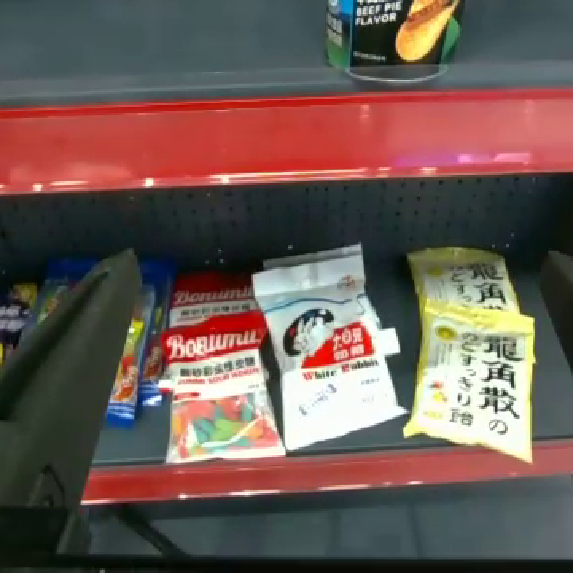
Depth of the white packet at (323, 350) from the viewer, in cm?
61.1 centimeters
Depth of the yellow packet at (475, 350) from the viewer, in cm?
63.0 centimeters
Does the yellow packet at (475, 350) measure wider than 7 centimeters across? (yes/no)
yes
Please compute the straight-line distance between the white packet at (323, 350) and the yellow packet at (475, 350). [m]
0.184 meters
